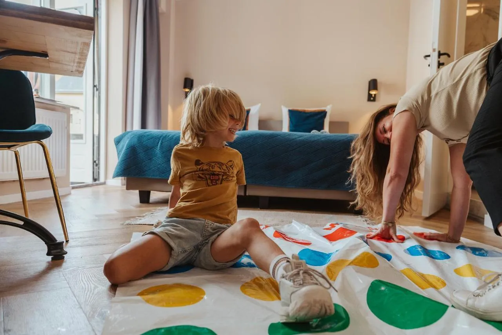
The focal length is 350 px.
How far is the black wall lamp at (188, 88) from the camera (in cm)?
477.7
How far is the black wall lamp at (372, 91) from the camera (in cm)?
449.2
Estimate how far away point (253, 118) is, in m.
4.34
